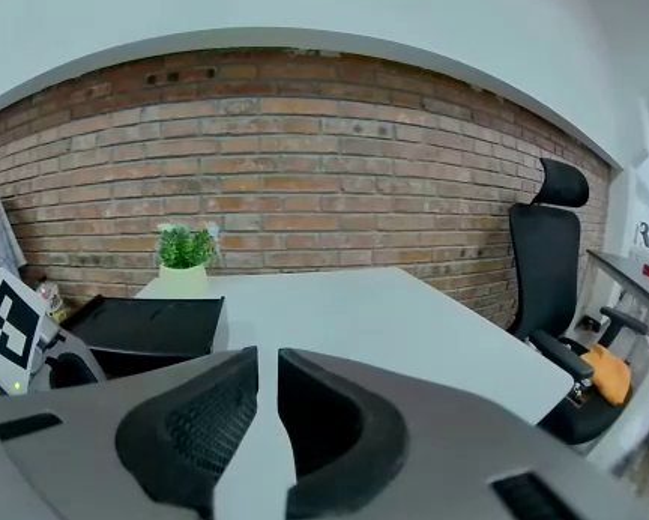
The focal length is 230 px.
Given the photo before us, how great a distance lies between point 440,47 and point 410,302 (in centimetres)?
75.6

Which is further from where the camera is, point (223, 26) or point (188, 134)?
point (188, 134)

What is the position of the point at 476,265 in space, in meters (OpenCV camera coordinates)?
(0.673, 0.036, 0.965)

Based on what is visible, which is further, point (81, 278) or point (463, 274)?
point (463, 274)

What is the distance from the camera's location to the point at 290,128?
60.9 centimetres

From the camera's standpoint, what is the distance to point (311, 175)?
0.67 metres

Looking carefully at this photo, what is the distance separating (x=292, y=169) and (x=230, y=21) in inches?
17.66

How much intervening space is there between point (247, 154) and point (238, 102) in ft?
0.54

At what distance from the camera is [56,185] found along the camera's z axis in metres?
0.42

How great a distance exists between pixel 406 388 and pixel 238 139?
0.70m

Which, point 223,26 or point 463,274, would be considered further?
point 463,274

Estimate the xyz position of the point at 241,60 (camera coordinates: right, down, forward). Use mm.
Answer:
(-221, -605, 502)

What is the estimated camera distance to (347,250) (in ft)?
2.52

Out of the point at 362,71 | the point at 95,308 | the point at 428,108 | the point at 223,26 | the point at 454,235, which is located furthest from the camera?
the point at 454,235

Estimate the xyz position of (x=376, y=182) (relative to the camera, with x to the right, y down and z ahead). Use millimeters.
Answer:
(176, -248, 730)

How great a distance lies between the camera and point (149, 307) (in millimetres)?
302

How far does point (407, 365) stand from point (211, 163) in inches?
27.06

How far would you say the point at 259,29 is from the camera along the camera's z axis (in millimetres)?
393

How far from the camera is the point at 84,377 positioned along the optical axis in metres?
0.15

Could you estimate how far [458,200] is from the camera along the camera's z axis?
2.769 feet

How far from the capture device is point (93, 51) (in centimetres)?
25.3

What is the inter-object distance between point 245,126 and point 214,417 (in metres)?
0.70

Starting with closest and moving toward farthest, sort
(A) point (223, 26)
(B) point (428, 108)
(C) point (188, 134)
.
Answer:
(A) point (223, 26) < (C) point (188, 134) < (B) point (428, 108)
